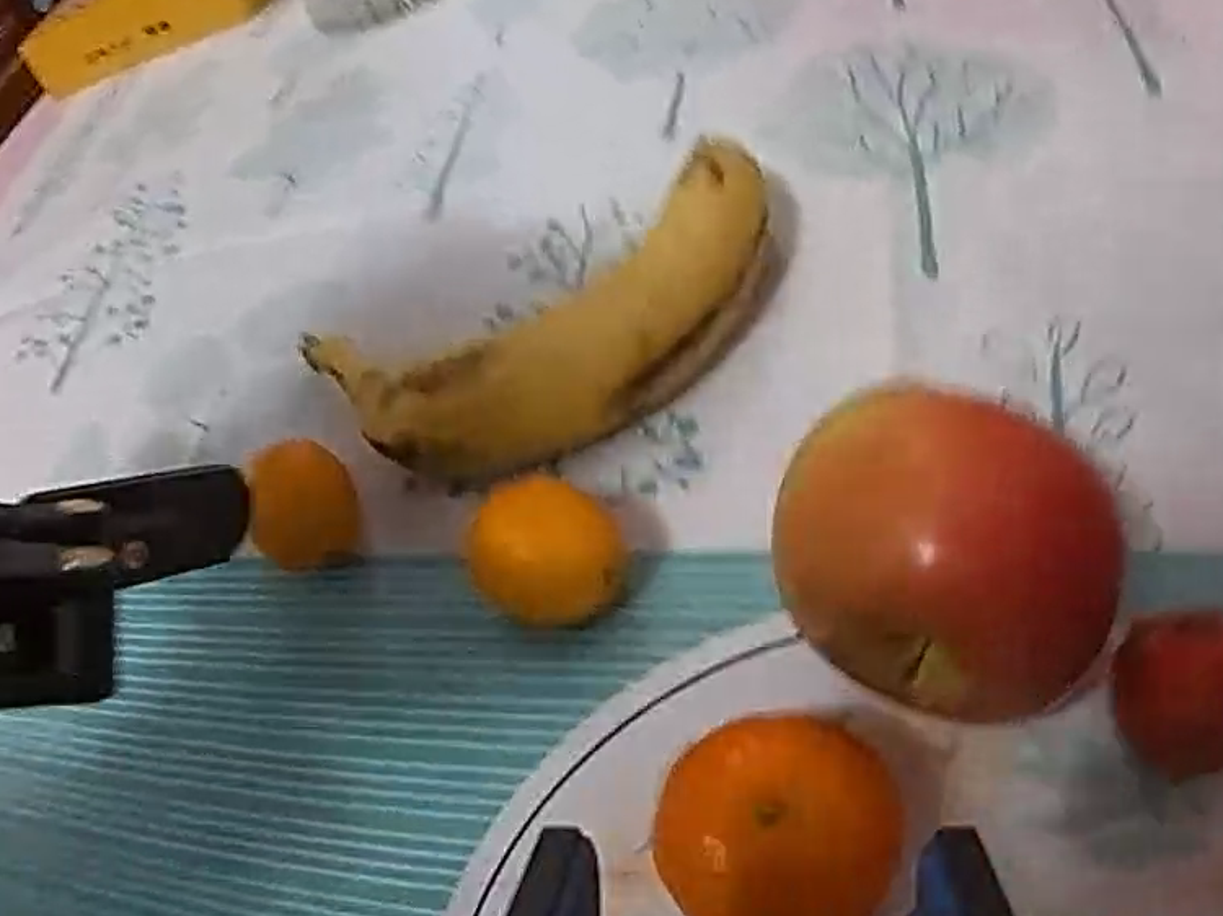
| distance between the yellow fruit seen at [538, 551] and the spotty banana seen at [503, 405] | 4.5 centimeters |
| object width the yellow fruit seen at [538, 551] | 3.7 centimeters |
